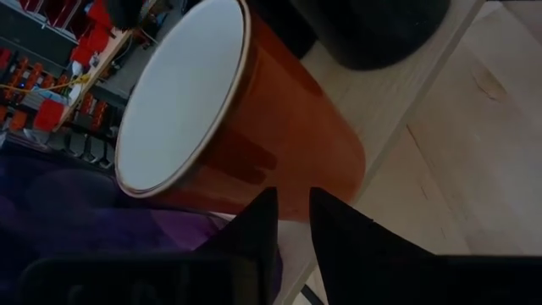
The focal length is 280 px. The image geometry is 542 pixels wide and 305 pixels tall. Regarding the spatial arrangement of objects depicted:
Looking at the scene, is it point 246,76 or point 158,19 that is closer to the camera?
point 246,76

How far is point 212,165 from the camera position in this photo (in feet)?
0.309

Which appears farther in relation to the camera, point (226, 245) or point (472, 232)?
point (472, 232)

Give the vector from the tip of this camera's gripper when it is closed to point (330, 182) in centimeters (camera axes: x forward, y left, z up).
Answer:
(3.6, -2.0, 0.5)

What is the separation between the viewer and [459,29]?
168 mm

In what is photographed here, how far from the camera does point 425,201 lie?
0.275 metres

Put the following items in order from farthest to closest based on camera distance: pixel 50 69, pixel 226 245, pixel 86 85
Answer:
pixel 50 69, pixel 86 85, pixel 226 245

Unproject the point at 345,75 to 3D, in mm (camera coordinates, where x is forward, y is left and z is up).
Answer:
(210, -55, 61)

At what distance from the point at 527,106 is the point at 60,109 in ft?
9.458

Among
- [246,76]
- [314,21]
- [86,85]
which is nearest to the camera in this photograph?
[246,76]

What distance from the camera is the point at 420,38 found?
17.3cm

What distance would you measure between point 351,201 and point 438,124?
18.8 centimetres

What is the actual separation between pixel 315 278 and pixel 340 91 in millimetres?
225

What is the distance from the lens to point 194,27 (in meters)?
0.115

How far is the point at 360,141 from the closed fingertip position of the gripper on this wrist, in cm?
8.6

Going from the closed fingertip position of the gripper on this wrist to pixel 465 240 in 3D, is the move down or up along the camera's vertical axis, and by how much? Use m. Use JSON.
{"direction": "down", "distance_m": 0.057}

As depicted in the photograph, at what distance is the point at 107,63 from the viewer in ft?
6.389

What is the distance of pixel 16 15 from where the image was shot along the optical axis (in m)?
3.551

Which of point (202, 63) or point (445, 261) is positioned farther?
point (202, 63)

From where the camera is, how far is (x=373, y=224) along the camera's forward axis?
0.073 metres

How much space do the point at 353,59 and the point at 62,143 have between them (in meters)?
3.083

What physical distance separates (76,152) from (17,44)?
2.082 metres

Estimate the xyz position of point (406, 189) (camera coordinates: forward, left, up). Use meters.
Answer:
(0.291, -0.143, -0.036)

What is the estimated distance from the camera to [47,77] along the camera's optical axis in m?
2.955

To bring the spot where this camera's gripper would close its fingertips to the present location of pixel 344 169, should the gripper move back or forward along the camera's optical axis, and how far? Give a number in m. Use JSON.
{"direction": "forward", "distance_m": 0.043}

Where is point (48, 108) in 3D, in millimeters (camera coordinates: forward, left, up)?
(2249, 1859, 390)

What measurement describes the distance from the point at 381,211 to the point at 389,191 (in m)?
0.023
